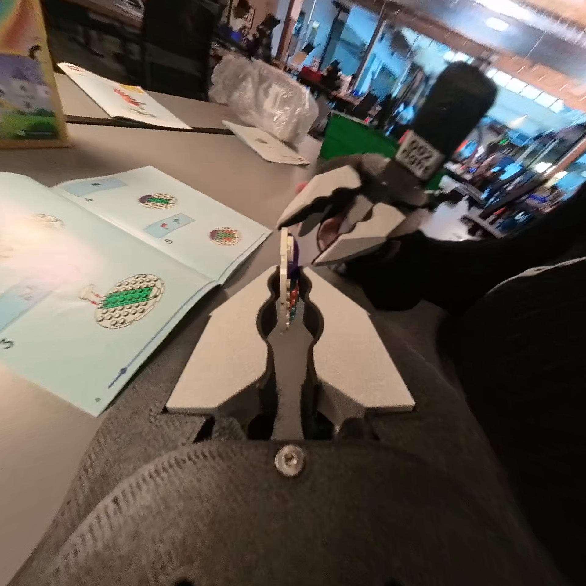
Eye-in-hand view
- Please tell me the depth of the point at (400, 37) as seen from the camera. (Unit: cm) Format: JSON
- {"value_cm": 484.9}
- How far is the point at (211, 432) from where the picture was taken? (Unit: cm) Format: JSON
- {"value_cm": 6.1}
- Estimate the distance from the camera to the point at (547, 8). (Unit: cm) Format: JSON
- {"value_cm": 343.8}
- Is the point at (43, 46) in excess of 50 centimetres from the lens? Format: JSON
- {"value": false}
